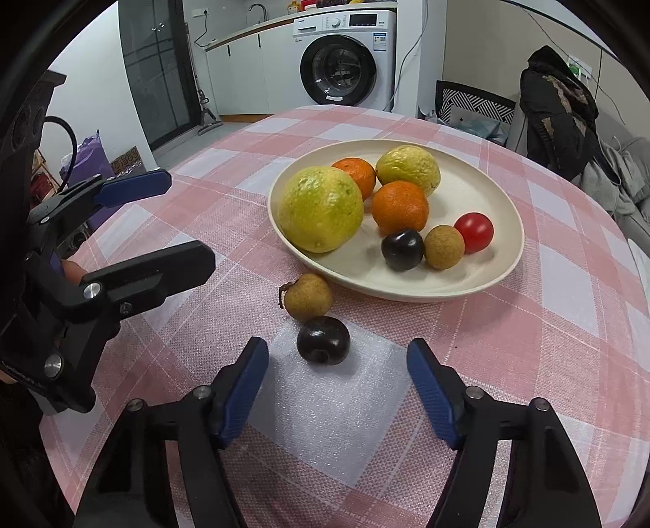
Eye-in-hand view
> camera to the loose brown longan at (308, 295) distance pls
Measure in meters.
~0.123m
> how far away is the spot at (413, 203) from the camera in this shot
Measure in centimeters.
~14.7cm
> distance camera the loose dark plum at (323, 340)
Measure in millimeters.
~110mm
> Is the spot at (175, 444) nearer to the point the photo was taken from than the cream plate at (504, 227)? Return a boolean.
True
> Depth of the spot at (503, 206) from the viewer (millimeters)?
~168mm
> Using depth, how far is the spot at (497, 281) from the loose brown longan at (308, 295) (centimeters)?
~10.2cm
